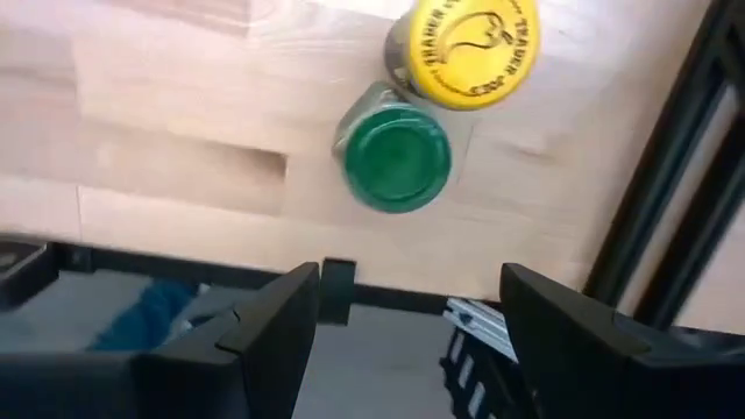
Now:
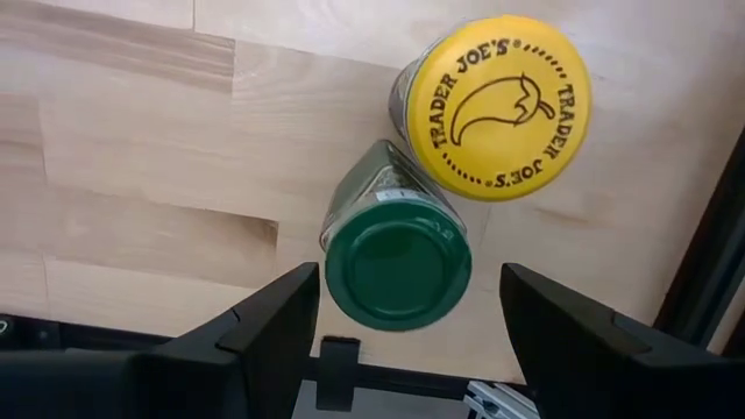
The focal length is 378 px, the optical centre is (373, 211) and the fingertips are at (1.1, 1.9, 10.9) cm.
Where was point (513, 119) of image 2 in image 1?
[484, 44]
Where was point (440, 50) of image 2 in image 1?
out of view
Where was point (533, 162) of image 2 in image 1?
[497, 77]
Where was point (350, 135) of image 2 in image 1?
[351, 78]
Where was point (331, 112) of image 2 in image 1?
[334, 57]
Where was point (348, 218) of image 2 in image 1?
[359, 124]
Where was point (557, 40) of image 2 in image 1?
out of view
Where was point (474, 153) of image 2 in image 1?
[455, 69]
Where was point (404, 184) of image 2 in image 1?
[401, 100]
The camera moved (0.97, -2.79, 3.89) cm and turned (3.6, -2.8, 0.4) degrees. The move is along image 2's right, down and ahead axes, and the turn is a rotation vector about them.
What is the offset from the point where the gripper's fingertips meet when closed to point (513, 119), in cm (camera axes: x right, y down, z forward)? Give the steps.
Match in image 1: (484, 44)
Lens distortion: small
Corrected for the turn = (484, 44) rotated by (-3.6, 2.8, -0.4) degrees = (500, 69)
Parallax in y = 69 - 119 = -50 px
Pixels from centre = 69 - 211 = -142 px
Depth = (focal length * move down - pixels from centre * move ahead) / parallax = (378 * (-2.79) - (-142) * 3.89) / (-50) = (-1054.62 - (-552.38)) / (-50) = -502.24 / (-50) = 10.0 cm
Right of the camera = (x - centre x) * depth / focal length = (513 - 373) * 10.0 / 378 = 3.7 cm
Down from the camera = (y - centre y) * depth / focal length = (119 - 211) * 10.0 / 378 = -2.4 cm
From the fingertips = (right, down, depth) - fingertips = (3.7, -2.4, 10.0) - (1.1, 1.9, 10.9) = (2.6, -4.3, -0.9) cm
Is that point where the fingertips would close? no
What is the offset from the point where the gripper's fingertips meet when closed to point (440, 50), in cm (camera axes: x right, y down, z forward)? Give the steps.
Match in image 1: out of view, so can't triangulate
Depth ≈ 9.6 cm
Right of the camera = (x - centre x) * depth / focal length = (440 - 373) * 9.6 / 378 = 1.7 cm
Down from the camera = (y - centre y) * depth / focal length = (50 - 211) * 9.6 / 378 = -4.1 cm
From the fingertips = (right, down, depth) - fingertips = (1.7, -4.1, 9.6) - (1.1, 1.9, 10.9) = (0.6, -6.0, -1.3) cm
Is that point where the fingertips would close? no
